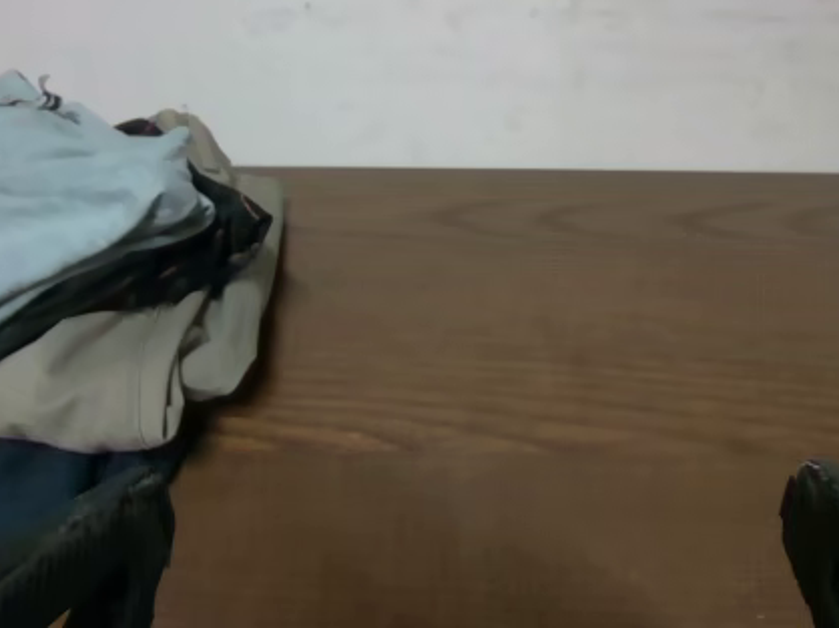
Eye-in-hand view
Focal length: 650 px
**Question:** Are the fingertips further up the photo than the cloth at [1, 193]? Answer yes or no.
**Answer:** no

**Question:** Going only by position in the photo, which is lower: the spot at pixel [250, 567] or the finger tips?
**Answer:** the spot at pixel [250, 567]

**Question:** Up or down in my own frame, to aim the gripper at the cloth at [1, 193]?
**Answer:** down

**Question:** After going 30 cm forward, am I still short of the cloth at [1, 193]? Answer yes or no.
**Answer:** no

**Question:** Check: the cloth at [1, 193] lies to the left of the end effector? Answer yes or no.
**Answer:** yes

